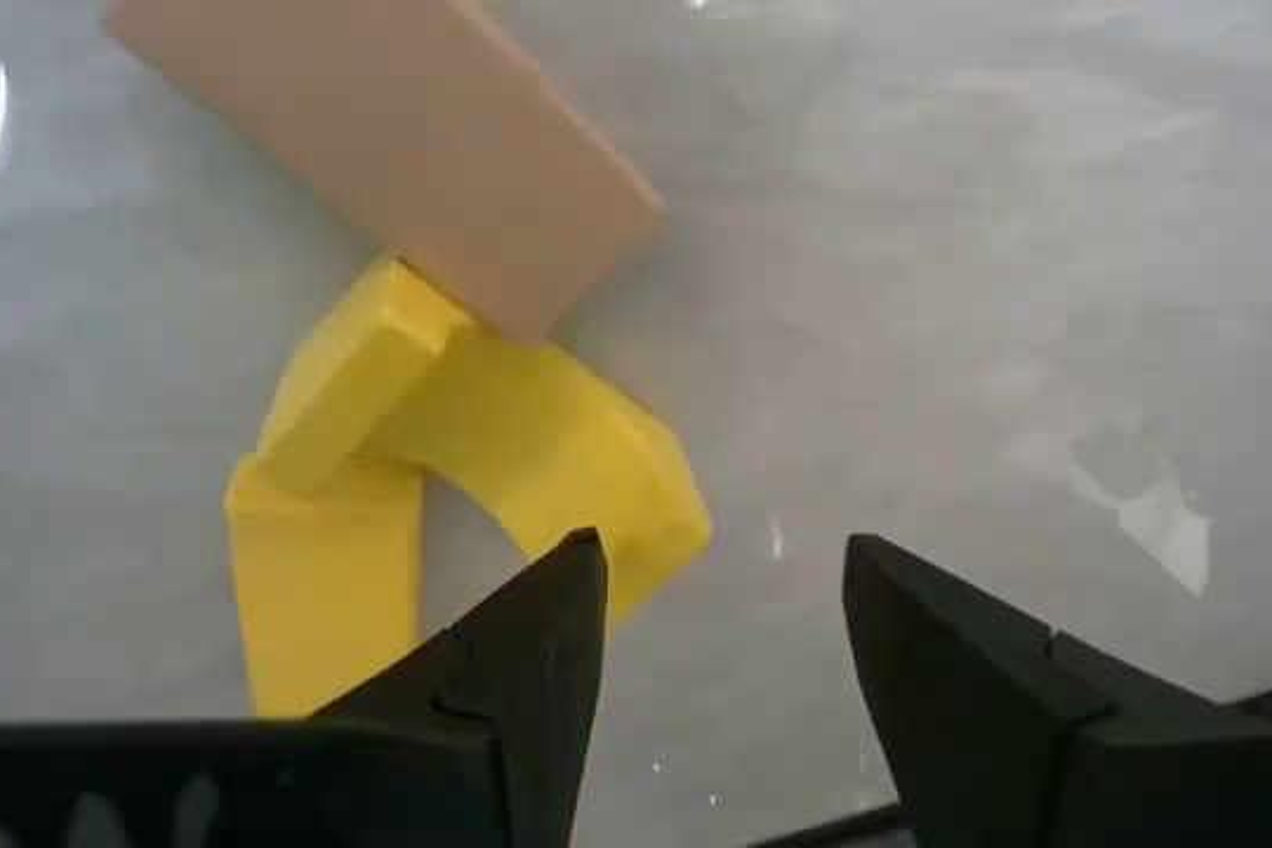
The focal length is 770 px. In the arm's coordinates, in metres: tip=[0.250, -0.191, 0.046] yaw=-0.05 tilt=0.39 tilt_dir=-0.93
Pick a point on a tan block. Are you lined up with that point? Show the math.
Tan block: pixel (380, 142)
Going straight down, the gripper lands at: (684, 464)
Gap right in the picture ≈ -0.038 m
Gap up in the picture ≈ 0.054 m
Picture right, in the arm's axes = (cos(yaw), sin(yaw)) = (cos(-0.05), sin(-0.05)) = (0.999, -0.050)
Picture up, in the arm's axes = (-sin(yaw), cos(yaw)) = (0.050, 0.999)
Move = gap right · picture right + gap up · picture up = -0.038 · (0.999, -0.050) + 0.054 · (0.050, 0.999) = (-0.035, 0.056) m
Goal = tip + move = (0.250, -0.191) + (-0.035, 0.056) = (0.215, -0.135) m
Length of the move = √((-0.035)² + 0.056²) = 0.066 m
Lined up (within 0.02 m)? 0.066 ≥ 0.02, so no
